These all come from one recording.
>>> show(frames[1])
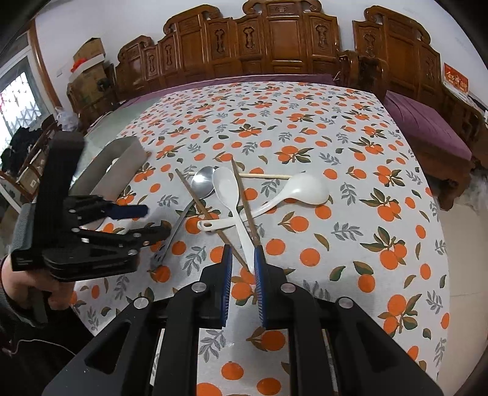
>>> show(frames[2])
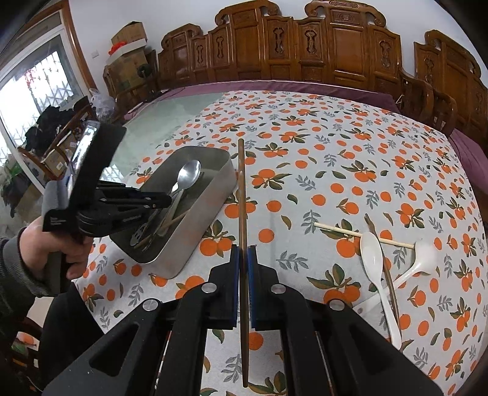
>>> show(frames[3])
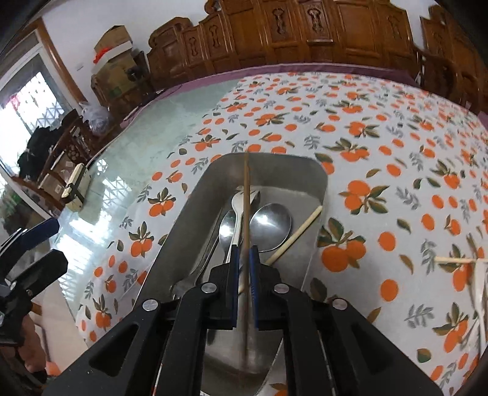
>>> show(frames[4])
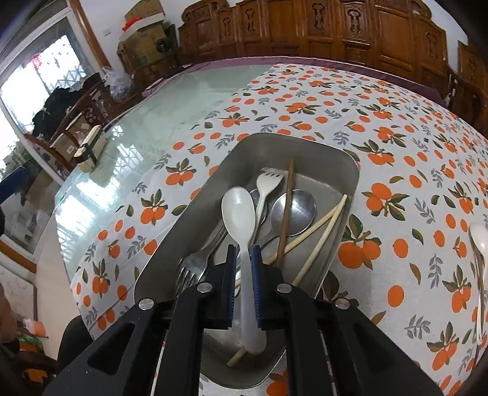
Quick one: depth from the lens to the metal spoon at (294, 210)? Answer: 7.2 in
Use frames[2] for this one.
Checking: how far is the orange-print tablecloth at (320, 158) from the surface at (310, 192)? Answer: 3.5 in
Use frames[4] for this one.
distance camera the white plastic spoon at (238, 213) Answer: 7.0 in
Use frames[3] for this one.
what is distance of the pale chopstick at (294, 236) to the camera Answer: 6.9 in
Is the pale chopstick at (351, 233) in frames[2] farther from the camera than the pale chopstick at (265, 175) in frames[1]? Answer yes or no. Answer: no
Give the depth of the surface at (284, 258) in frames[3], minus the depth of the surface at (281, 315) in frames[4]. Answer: 4.1 in
